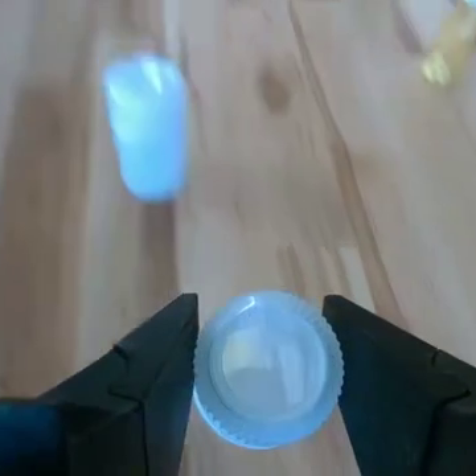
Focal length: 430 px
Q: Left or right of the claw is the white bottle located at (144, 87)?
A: left
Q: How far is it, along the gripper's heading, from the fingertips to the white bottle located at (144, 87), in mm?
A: ~85 mm
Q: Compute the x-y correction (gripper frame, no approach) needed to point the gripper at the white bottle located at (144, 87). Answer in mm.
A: left: 44 mm, up: 55 mm
